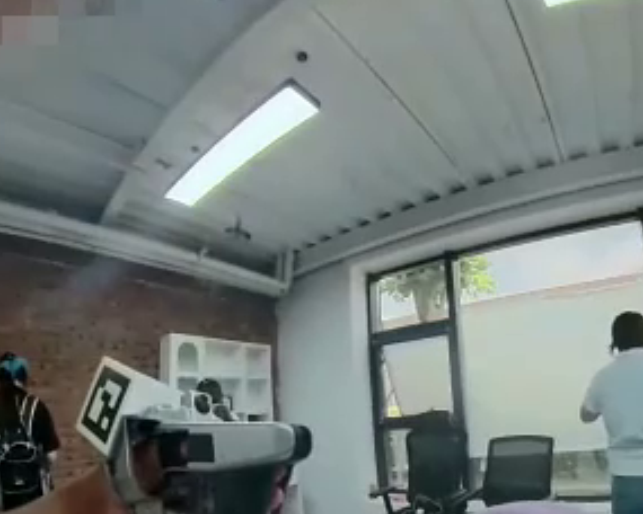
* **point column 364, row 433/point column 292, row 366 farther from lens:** Point column 292, row 366
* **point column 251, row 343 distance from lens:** 3.6 meters
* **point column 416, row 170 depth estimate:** 2.6 meters
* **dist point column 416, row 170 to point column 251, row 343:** 2.3 meters
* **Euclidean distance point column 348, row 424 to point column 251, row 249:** 2.2 meters
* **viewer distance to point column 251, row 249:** 4.1 meters
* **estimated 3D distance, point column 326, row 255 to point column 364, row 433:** 1.9 meters
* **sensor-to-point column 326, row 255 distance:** 3.8 meters
